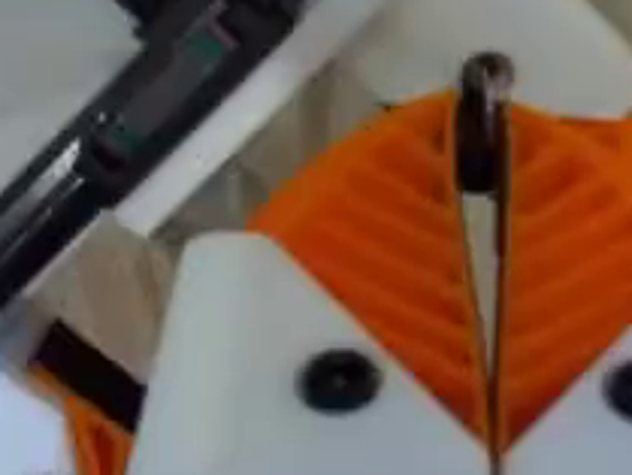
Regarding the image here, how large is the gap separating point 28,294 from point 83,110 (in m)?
0.071

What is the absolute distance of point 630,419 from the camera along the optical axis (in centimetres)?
12.1

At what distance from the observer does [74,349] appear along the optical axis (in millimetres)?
258

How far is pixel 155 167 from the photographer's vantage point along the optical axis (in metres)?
0.200

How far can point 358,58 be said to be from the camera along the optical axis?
0.661 feet

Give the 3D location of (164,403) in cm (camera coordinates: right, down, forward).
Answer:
(-1.6, 1.8, 13.0)

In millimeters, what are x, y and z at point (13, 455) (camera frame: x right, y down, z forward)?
(-61, 44, 246)

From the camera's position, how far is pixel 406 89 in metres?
0.207

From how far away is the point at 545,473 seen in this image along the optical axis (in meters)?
0.115

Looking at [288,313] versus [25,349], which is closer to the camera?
[288,313]

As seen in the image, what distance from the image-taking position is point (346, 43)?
0.195 meters

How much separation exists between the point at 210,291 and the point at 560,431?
4.9 cm

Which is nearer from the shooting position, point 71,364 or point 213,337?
point 213,337

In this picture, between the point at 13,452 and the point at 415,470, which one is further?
the point at 13,452

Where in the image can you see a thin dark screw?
[479,116]

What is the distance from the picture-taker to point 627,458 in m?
0.116

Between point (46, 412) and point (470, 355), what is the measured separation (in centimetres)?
13.3
